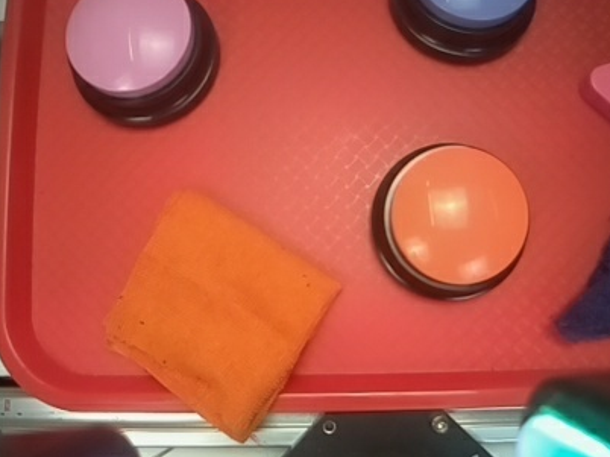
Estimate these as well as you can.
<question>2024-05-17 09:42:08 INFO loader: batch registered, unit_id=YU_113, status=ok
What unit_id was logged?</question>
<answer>YU_113</answer>
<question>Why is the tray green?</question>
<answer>It's not green, it's red.</answer>
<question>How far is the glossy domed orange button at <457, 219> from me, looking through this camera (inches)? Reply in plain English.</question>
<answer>Depth: 9.9 in.</answer>
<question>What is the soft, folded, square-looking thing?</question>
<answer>It's an orange cloth.</answer>
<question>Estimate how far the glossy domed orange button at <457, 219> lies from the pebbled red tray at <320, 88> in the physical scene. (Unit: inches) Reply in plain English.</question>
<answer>I'd say 4.5 in.</answer>
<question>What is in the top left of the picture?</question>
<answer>It's a button with a pink domed top and a black base.</answer>
